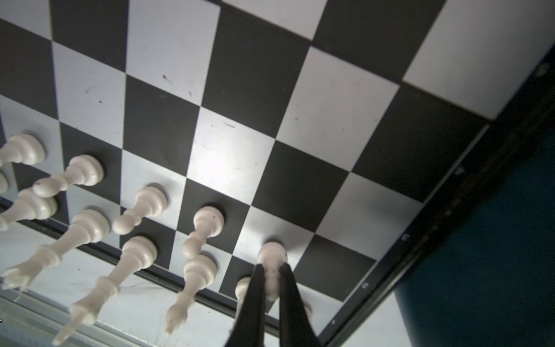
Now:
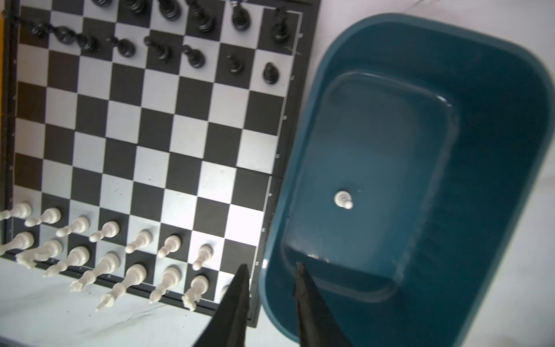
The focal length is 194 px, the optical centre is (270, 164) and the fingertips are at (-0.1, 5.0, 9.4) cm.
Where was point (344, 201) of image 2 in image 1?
out of view
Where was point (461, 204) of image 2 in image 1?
out of view
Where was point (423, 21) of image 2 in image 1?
out of view
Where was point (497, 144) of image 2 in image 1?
out of view
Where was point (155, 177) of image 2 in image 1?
[179, 74]
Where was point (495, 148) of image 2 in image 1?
out of view
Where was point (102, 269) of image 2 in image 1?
[78, 238]
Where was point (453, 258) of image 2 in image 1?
out of view
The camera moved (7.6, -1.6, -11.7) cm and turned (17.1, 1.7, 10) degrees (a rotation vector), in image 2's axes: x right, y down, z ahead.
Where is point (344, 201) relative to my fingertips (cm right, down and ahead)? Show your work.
Same point in image 1: out of view, so can't triangulate
Depth ~ 20.0 cm
Right of the camera ~ 7.7 cm
Down from the camera ~ 3.6 cm
Offset = (right, down, depth) - fingertips = (7.7, 3.6, 20.0) - (-0.1, 5.0, 9.4) = (7.8, -1.4, 10.6) cm
Between the fingers? no
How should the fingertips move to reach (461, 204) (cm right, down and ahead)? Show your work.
Same point in image 1: out of view, so can't triangulate
Depth ~ 17.3 cm
Right of the camera ~ 17.1 cm
Down from the camera ~ 3.4 cm
Offset = (right, down, depth) - fingertips = (17.1, 3.4, 17.3) - (-0.1, 5.0, 9.4) = (17.2, -1.6, 7.9) cm
Between the fingers? no
